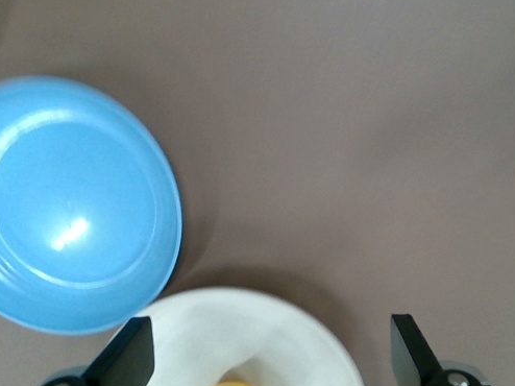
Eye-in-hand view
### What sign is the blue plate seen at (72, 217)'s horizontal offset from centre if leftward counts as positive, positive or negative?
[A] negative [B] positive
B

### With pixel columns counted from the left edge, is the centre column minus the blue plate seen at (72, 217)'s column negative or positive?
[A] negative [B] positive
B

